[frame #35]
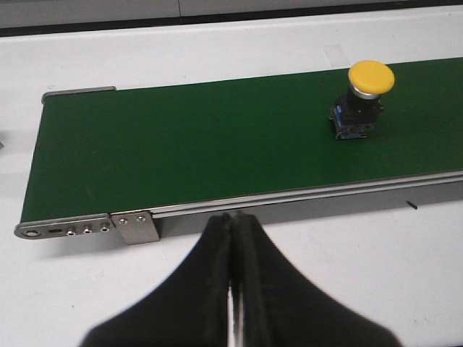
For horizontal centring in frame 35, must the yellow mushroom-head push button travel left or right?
left
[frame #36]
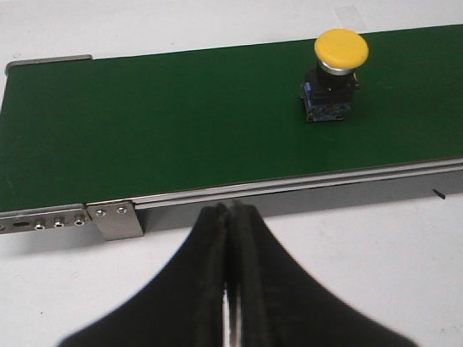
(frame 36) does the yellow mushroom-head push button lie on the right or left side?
right
